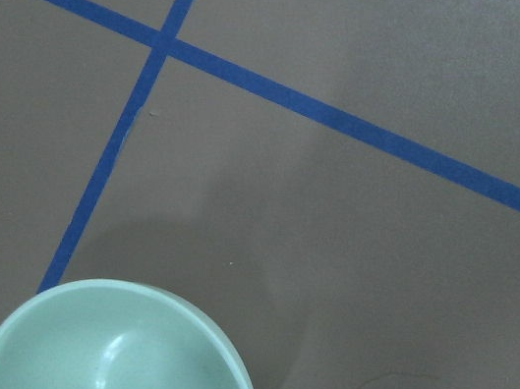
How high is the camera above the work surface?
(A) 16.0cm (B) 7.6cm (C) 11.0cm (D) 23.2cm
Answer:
(D)
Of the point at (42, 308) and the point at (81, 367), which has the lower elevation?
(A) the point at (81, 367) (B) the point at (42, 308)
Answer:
(A)
